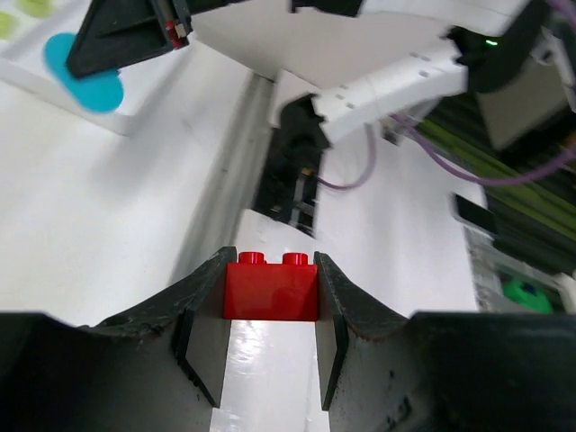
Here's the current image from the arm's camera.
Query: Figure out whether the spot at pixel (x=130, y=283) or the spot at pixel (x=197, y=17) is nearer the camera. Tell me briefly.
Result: Should be the spot at pixel (x=130, y=283).
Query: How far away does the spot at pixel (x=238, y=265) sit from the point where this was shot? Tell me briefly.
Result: 0.124m or so.
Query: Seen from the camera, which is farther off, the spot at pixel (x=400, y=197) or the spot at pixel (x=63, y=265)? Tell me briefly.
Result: The spot at pixel (x=400, y=197) is the farther one.
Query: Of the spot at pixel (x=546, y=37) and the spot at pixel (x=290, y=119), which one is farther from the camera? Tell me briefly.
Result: Looks like the spot at pixel (x=290, y=119).
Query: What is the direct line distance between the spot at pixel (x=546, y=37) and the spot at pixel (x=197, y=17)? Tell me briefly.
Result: Looks like 0.614m.
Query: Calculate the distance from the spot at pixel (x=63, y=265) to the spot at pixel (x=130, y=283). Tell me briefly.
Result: The distance is about 0.076m.
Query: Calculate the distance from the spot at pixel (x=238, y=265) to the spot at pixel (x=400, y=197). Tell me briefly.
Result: roughly 0.680m
